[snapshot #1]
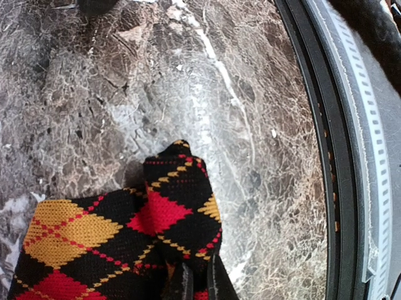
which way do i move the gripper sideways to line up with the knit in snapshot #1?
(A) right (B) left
(B) left
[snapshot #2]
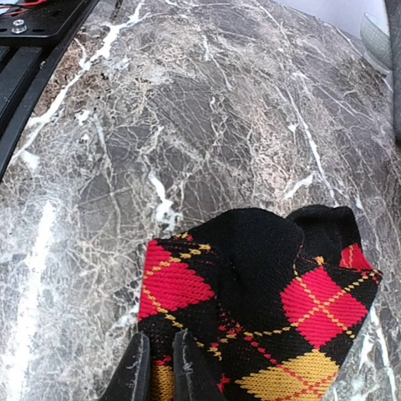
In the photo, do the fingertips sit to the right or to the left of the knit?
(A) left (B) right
(A) left
